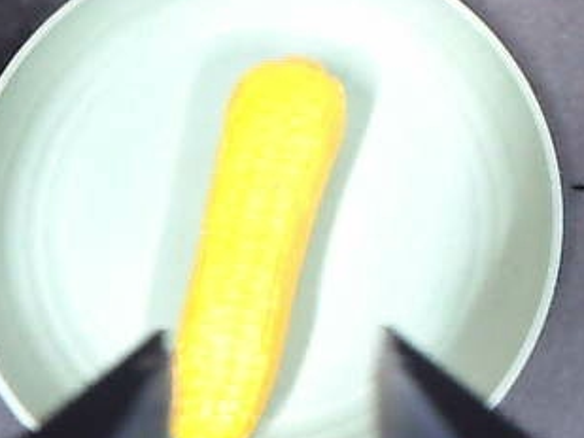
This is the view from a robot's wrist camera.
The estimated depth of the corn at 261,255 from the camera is 26.0 cm.
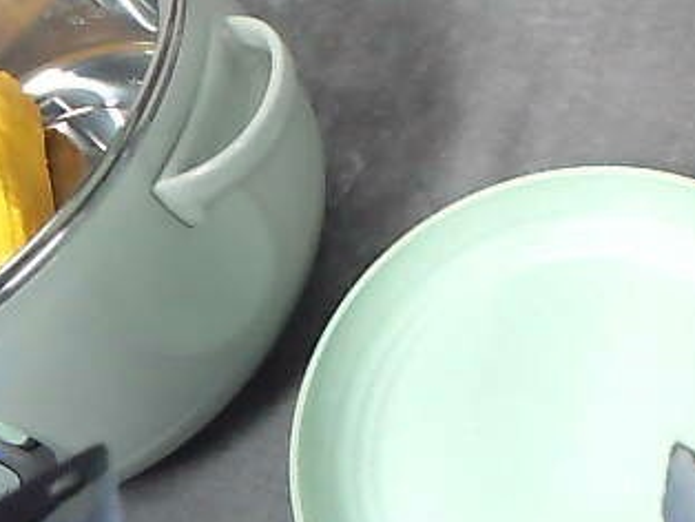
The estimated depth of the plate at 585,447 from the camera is 34.6 cm.
